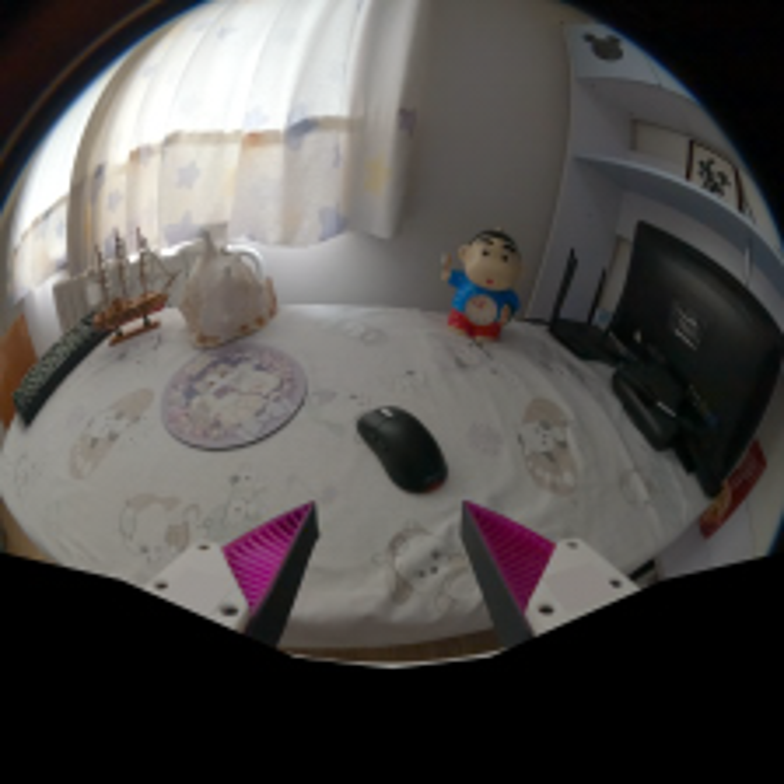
Would a camera move just long enough to touch the cartoon figurine be too short to touch the black computer mouse?

no

If the white teapot-like jug were turned to face the cartoon figurine, would it be facing to the right or left in the photo?

right

Suppose a robot labels objects in order along a horizontal pass, and the cartoon figurine gets a later label than the white teapot-like jug. Did it start at the left or right?

left

With two side-by-side cameras at this spot, which would have the bigger pixel offset between views: the cartoon figurine or the black computer mouse?

the black computer mouse

